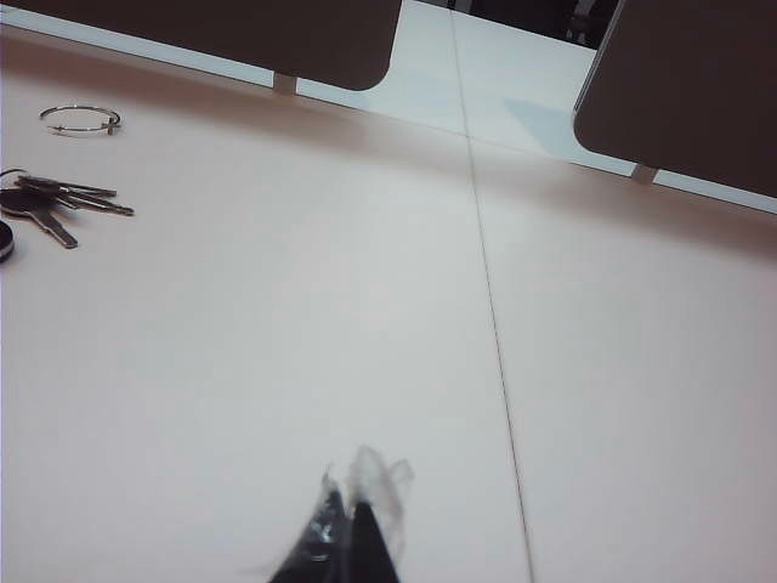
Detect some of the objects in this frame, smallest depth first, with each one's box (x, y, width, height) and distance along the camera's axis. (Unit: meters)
black round object: [0, 221, 13, 41]; 0.294 m
metal key: [0, 188, 78, 61]; 0.328 m
silver ring bracelet: [39, 104, 81, 31]; 0.443 m
dark desk divider panel: [10, 0, 391, 90]; 0.534 m
dark desk divider panel: [574, 0, 203, 197]; 0.543 m

